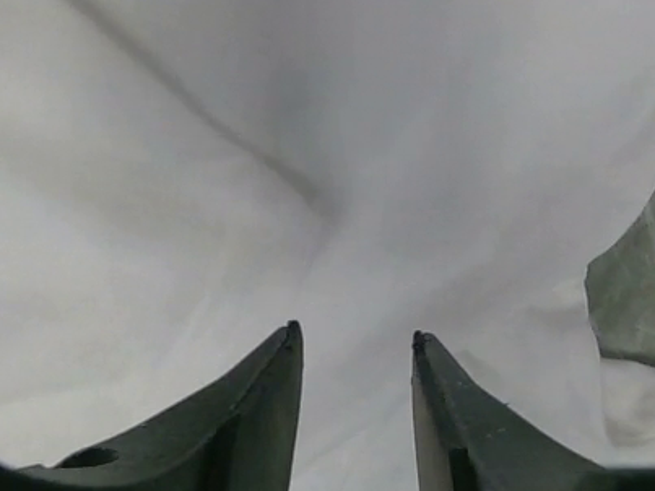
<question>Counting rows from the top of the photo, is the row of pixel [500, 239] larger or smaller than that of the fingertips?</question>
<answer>Smaller</answer>
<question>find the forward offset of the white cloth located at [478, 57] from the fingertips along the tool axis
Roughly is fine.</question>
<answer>9 cm</answer>
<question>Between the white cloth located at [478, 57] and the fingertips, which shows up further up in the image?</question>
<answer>The white cloth located at [478, 57]</answer>
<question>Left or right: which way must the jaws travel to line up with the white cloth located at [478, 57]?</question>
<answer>Right</answer>
